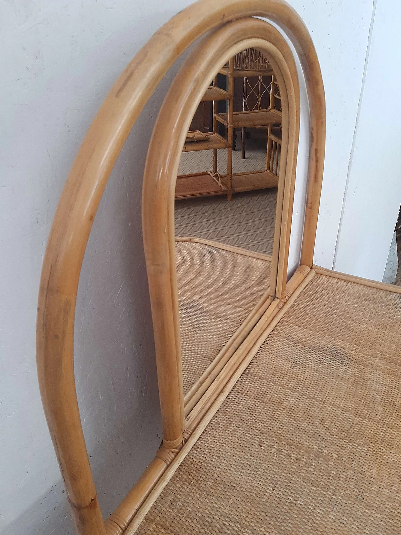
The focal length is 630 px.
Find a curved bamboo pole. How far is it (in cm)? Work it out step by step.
Position in the image: (168, 172)
Endpoints: (171, 438), (251, 18)
Span in the image = sqrt((251 - 171)**2 + (438 - 18)**2) = 428 px
Real span ~ 54.5 cm
Distance from the camera = focal length * real span / span in the image = 630 * 54.5 / 428 = 80.2 cm
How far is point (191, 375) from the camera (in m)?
1.042
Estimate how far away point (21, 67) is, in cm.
68.5
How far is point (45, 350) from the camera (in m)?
0.695
